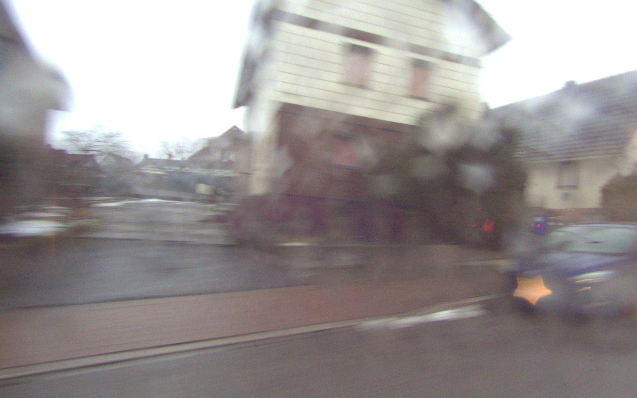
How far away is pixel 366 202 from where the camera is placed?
9800 mm

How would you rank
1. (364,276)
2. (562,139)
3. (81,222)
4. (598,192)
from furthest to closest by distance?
(562,139) → (598,192) → (81,222) → (364,276)

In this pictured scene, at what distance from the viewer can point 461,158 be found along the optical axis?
9682 mm

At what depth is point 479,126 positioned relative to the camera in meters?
10.1

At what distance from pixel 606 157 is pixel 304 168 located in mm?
14624

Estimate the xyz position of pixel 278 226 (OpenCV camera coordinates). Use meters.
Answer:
(-0.94, 0.62, 8.90)

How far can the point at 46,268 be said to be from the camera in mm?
6519

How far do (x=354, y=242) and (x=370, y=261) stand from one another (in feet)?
1.85

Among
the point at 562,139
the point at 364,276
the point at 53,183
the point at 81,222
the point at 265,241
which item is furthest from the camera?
the point at 562,139

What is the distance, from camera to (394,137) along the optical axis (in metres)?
11.3

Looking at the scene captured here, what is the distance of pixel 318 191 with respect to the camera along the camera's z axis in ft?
35.1

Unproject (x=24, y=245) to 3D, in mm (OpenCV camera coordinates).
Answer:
(-4943, 750, 6426)

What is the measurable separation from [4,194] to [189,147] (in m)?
25.9

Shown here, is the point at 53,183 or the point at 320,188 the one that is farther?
the point at 53,183

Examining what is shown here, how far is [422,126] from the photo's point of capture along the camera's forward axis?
33.3 ft

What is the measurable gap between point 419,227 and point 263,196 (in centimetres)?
418

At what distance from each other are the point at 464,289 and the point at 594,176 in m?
14.4

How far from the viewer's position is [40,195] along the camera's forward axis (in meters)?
7.01

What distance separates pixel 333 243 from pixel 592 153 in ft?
50.5

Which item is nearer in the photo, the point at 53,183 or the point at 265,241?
the point at 265,241

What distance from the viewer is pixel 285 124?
1049 centimetres

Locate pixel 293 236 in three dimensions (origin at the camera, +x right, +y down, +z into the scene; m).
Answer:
(-0.60, 0.87, 9.01)

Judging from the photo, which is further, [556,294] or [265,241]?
[265,241]
